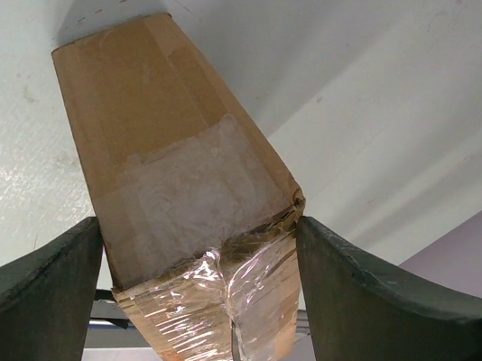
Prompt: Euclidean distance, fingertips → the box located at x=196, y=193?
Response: 0.6 inches

